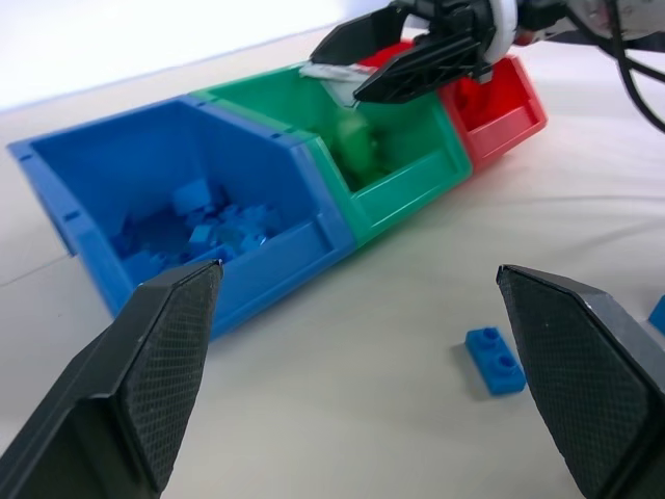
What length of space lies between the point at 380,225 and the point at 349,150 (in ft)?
0.34

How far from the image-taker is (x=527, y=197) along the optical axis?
31.3 centimetres

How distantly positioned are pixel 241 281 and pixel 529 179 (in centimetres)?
25.9

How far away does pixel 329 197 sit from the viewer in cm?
22.6

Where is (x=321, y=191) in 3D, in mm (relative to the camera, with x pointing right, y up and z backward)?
(-6, 32, -224)

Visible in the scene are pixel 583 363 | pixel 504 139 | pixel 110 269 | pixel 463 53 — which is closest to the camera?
pixel 583 363

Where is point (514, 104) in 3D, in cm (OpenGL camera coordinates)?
(16.5, 13.3, -36.9)

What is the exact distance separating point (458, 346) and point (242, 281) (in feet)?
0.37

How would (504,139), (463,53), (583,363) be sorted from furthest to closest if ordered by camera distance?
1. (504,139)
2. (463,53)
3. (583,363)

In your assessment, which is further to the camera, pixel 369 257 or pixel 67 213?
pixel 369 257

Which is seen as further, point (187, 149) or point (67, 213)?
point (187, 149)

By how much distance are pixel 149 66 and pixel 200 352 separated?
656 millimetres

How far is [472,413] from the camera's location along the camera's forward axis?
17.7 centimetres

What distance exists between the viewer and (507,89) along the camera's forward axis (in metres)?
0.37

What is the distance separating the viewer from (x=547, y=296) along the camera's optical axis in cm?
8.2

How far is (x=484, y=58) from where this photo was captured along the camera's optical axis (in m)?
0.26

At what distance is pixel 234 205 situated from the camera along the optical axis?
0.30 metres

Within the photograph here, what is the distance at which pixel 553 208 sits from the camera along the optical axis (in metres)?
0.30

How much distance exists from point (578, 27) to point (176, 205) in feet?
0.97

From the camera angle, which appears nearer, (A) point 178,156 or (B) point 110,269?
(B) point 110,269

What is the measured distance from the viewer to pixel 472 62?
10.27 inches

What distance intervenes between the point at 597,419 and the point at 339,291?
0.18 meters

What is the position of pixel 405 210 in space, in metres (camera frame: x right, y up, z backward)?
(0.047, 0.026, -0.261)
